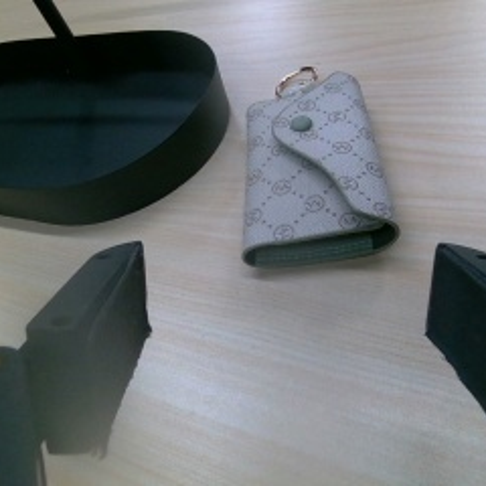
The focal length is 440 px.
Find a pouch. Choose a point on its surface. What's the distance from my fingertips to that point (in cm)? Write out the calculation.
Where the fingertips would meet: pixel (283, 268), depth: about 11.2 cm
Pouch: pixel (316, 183), depth: about 19.1 cm
Ahead = object depth - fingertip depth = 19.1 - 11.2 = 7.9 cm
Right of the fingertips: about 2.1 cm
Down from the fingertips: about -3.2 cm
Straight-line distance = sqrt(ahead^2 + right^2 + down^2) = sqrt(7.9^2 + 2.1^2 + (-3.2)^2) = 8.8 cm
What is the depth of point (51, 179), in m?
0.28
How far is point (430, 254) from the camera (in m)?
0.18
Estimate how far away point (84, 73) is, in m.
0.35
